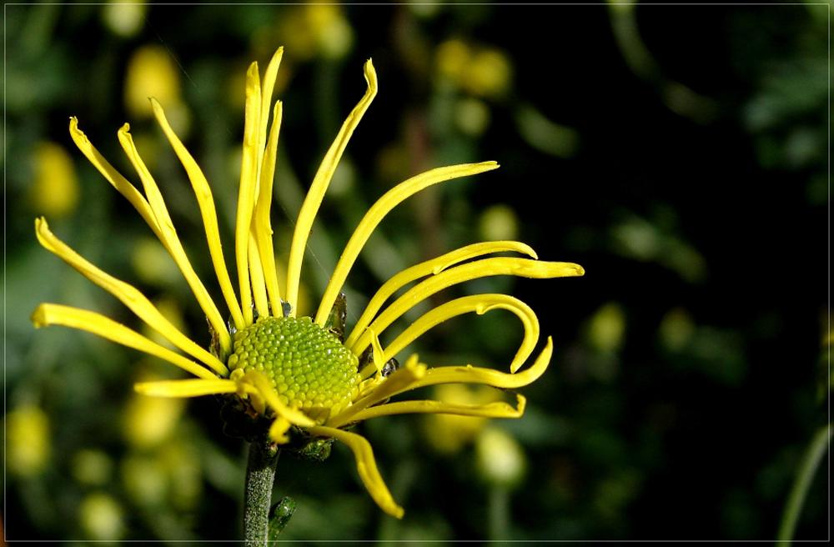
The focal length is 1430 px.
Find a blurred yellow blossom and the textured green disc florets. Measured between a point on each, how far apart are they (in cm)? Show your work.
Blurred yellow blossom: at (155, 85), depth ≈ 32.0 cm
Textured green disc florets: at (298, 362), depth ≈ 19.9 cm
Difference in the image plane ≈ 6.9 cm
Depth difference = 32.0 - 19.9 = 12.1 cm
Distance = √(difference in the image plane² + depth difference²) = √(6.9² + 12.1²) = 13.9 cm
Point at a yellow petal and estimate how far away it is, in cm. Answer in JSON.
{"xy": [247, 185], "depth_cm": 20.0}
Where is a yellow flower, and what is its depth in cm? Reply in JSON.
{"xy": [266, 311], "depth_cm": 21.0}
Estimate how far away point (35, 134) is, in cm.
34.5
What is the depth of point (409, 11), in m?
0.329
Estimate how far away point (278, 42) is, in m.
0.340
